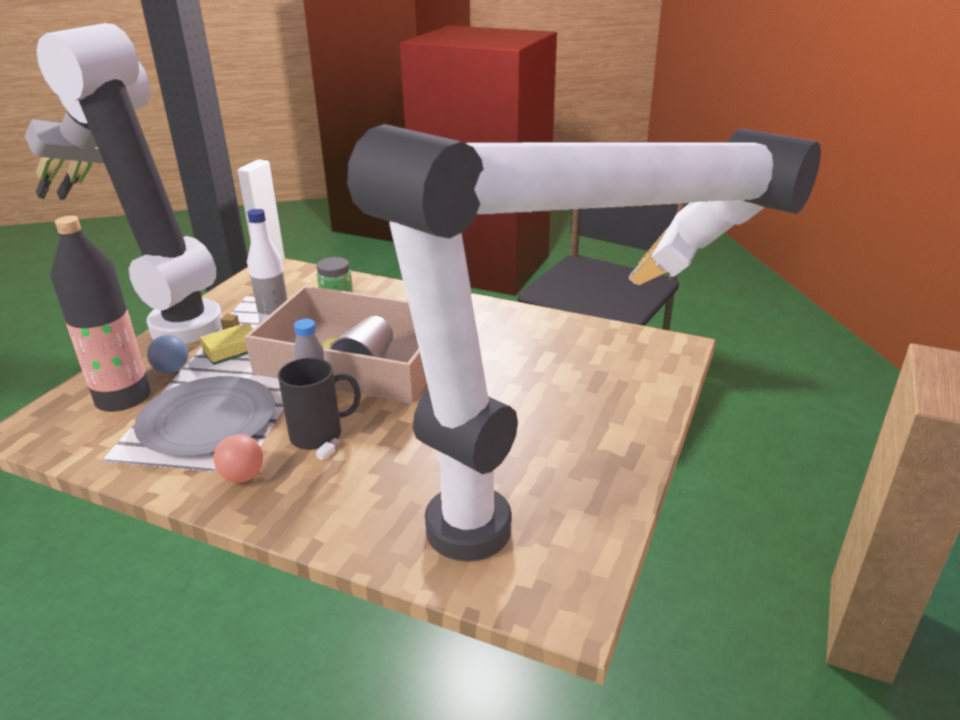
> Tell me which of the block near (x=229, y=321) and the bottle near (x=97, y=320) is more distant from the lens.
the block
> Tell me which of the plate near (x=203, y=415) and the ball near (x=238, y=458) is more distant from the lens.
the plate
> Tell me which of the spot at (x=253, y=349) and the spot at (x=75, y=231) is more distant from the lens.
the spot at (x=253, y=349)
